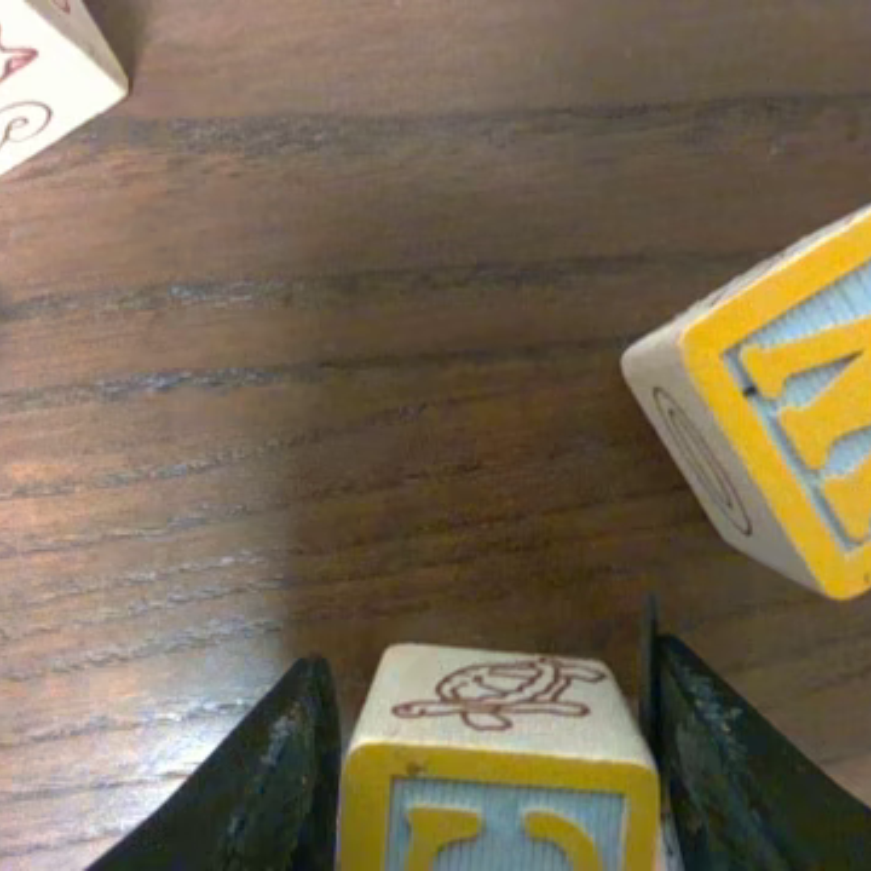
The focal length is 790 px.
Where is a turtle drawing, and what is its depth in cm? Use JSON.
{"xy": [494, 690], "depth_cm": 8.4}
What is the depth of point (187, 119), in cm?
10.3
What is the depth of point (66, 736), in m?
0.104
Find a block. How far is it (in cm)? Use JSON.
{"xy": [860, 400], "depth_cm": 7.1}
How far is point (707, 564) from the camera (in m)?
0.103
